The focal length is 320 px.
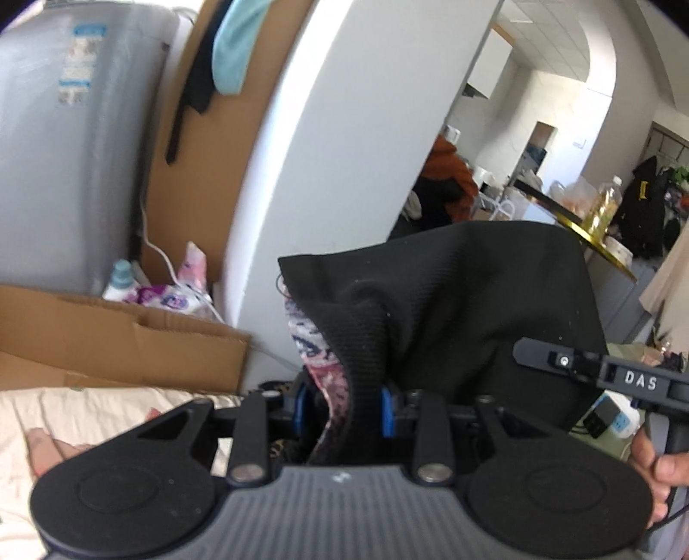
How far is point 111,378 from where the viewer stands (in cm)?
54.6

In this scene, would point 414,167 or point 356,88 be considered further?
point 414,167

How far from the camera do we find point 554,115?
1823mm

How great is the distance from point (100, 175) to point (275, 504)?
0.634 meters

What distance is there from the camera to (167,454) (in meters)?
0.058

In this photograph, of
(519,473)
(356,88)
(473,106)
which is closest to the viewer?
(519,473)

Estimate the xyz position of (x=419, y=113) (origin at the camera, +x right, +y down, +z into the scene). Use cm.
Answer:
(12.8, -31.1, 44.6)

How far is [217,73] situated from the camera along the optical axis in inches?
17.95

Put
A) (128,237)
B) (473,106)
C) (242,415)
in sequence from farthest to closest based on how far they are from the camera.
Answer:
(473,106) → (128,237) → (242,415)

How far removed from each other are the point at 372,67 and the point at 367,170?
0.174 metres

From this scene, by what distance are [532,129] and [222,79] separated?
8.528 ft

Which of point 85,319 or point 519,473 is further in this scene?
point 85,319

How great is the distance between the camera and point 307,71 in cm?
38.7

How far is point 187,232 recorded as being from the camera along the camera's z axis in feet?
2.326

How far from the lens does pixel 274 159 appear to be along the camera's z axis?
0.463 m

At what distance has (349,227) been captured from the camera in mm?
545

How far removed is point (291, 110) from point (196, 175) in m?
0.323

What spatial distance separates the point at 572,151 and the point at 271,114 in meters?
2.316

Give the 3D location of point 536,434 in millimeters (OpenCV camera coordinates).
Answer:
(52, 35, 67)

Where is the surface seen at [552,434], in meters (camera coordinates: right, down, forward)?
(0.054, 0.034, 0.062)

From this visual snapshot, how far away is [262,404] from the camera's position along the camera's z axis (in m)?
0.097

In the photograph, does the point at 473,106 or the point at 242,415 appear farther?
the point at 473,106

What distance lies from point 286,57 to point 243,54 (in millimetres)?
98
